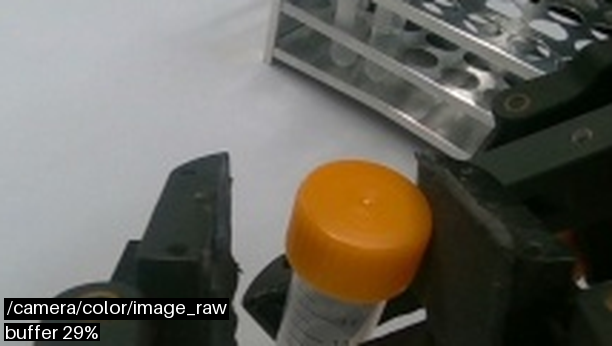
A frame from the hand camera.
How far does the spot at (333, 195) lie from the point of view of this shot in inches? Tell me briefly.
I'd estimate 3.7 inches.
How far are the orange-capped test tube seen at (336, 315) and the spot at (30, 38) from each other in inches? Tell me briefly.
About 12.4 inches apart.
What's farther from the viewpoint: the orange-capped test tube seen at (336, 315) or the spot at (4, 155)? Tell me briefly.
The spot at (4, 155) is further away.
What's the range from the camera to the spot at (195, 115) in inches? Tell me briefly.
Close to 12.8 inches.
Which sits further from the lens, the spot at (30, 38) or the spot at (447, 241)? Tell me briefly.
Farther: the spot at (30, 38)
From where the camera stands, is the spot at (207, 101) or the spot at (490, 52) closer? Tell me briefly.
the spot at (490, 52)
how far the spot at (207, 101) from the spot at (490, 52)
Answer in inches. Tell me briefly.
approx 5.7 inches
